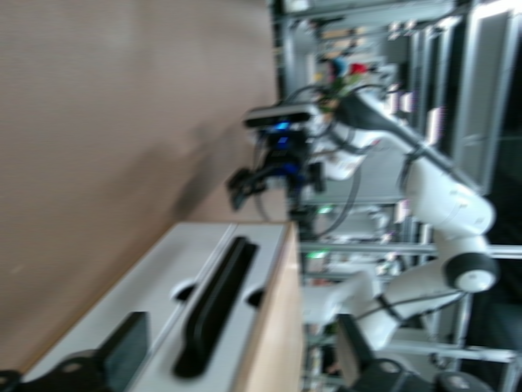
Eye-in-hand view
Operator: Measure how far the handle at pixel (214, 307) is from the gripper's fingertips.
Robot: 0.157 m away.
